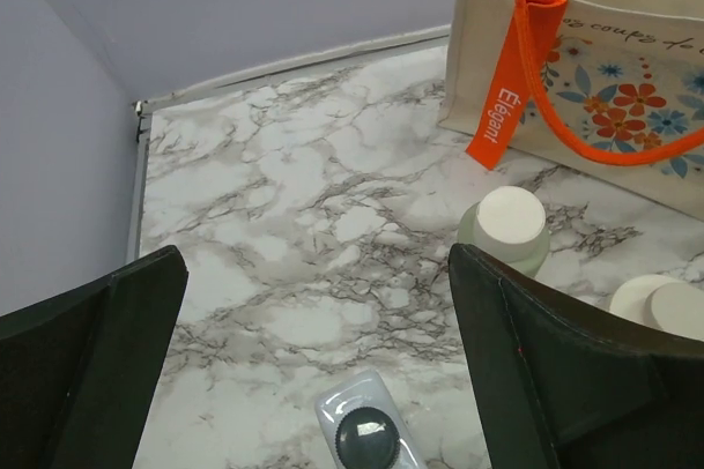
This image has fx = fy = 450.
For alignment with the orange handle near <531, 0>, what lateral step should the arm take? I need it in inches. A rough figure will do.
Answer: 6 right
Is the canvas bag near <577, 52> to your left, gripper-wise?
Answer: no
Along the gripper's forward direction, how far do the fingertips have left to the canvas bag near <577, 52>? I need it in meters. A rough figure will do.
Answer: 0.28
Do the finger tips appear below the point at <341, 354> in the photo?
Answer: no
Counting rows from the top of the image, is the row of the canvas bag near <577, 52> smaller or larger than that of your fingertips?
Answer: smaller
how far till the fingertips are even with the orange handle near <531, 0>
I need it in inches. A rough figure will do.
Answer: 10
